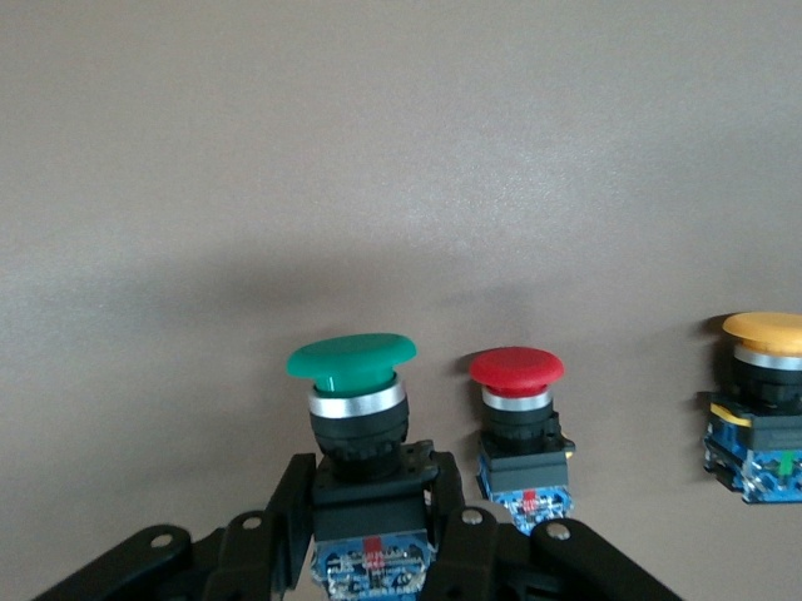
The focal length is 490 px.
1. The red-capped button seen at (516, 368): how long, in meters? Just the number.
0.037
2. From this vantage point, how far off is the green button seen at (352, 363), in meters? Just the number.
0.134
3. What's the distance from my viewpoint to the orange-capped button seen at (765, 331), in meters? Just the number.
0.199
